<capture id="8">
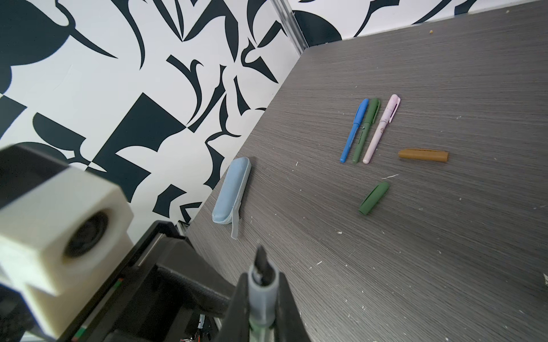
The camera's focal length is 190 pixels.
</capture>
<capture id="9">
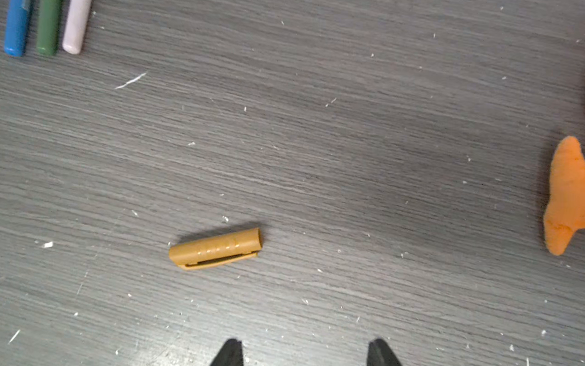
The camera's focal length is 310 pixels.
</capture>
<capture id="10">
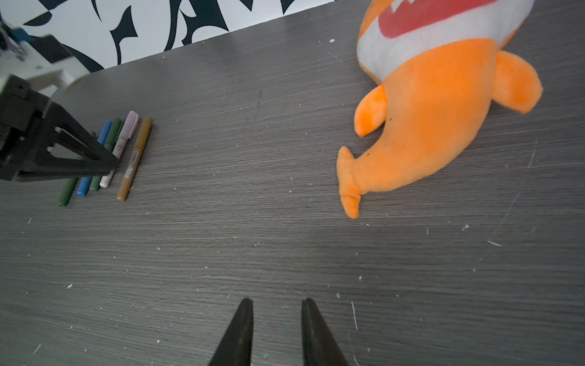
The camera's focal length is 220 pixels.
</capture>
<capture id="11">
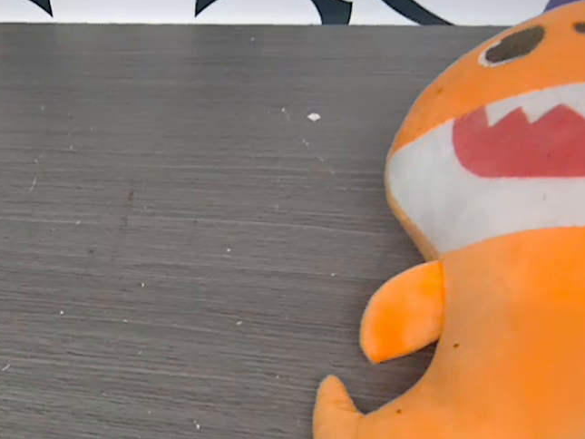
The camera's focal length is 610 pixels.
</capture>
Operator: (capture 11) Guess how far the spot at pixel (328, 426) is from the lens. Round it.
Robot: Around 25 cm.
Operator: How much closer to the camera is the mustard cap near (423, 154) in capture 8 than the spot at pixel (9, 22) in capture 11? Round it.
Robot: 21 cm.
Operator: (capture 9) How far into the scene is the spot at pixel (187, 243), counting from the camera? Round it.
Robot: Around 20 cm.
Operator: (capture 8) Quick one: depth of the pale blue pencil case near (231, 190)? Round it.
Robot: Around 49 cm.
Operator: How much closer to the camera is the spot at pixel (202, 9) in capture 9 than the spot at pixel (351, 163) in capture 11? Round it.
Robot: 17 cm.
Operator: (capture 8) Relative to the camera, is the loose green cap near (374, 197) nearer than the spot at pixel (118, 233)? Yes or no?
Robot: No.
